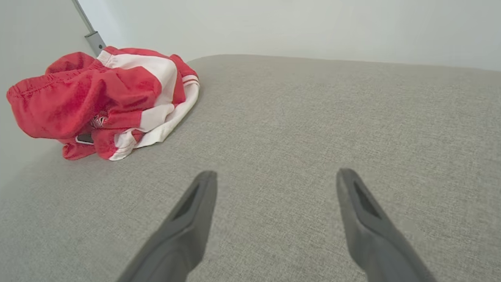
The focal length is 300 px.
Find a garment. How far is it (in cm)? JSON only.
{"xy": [104, 96], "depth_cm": 33.0}
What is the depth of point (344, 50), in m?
0.607
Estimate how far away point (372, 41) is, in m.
0.562
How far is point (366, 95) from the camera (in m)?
0.330
